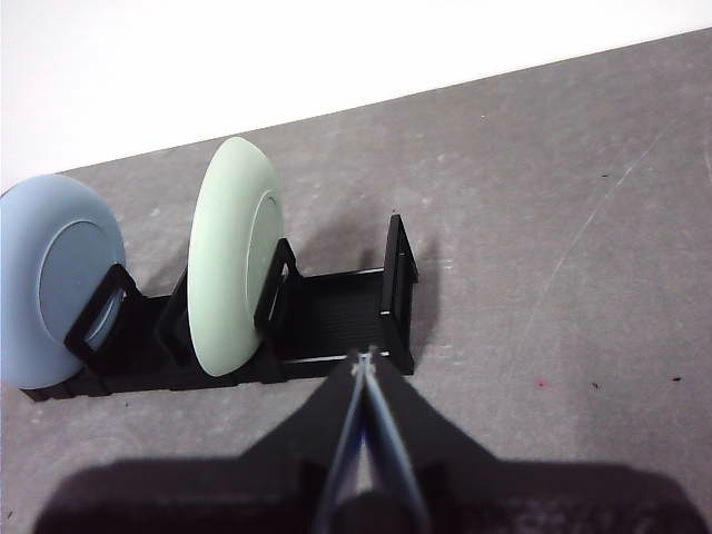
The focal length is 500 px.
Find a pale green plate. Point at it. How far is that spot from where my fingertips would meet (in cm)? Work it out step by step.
Where the fingertips would meet: at (364, 362), depth ≈ 13.4 cm
Pale green plate: at (238, 223), depth ≈ 35.4 cm
Ahead = object depth - fingertip depth = 35.4 - 13.4 = 22.0 cm
Right of the fingertips ≈ -8.9 cm
Down from the fingertips ≈ -5.6 cm
Straight-line distance = √(ahead² + right² + down²) = √(22.0² + (-8.9)² + (-5.6)²) = 24.4 cm
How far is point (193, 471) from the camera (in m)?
0.056
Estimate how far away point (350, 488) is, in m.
0.110
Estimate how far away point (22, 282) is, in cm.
40.8
